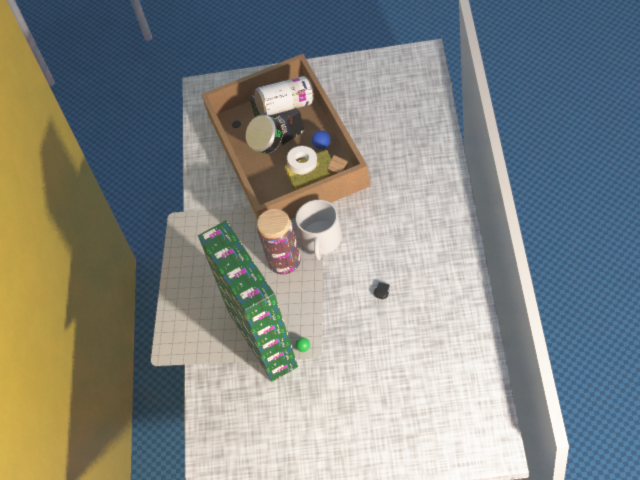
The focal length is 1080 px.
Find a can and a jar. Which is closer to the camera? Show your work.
Can: at (264, 134), depth ≈ 241.1 cm
Jar: at (278, 241), depth ≈ 219.2 cm
Comparison: 219.2 < 241.1
Closer: jar
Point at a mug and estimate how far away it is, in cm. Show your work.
Position in the image: (319, 227)
Edge pixels: (313, 201), (325, 253)
Size in the image = √((325 - 313)² + (253 - 201)²) = 53 px
Real size ≈ 11.4 cm
Distance from the camera = focal length × real size / size in the image = 1080 × 11.4 / 53 = 232.3 cm
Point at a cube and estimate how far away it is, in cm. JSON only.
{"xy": [337, 165], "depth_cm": 235.4}
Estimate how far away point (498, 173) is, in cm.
222.7
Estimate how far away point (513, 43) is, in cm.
361.2
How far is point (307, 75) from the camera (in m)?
2.545
